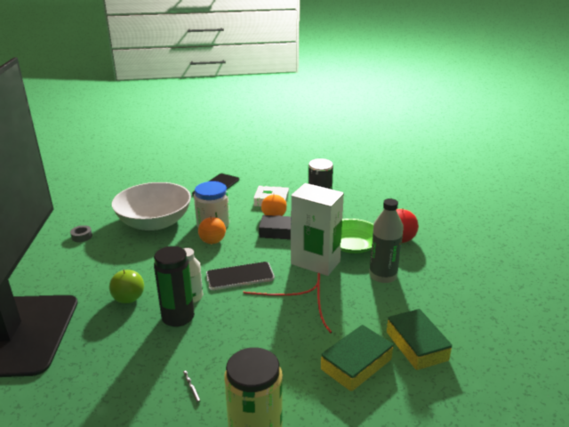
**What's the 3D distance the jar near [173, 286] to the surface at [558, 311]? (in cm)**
76.4

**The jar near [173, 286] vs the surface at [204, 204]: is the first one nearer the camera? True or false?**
true

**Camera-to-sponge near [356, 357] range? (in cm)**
94.8

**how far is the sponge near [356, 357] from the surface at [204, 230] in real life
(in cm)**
51.1

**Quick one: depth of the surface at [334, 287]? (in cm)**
117.8

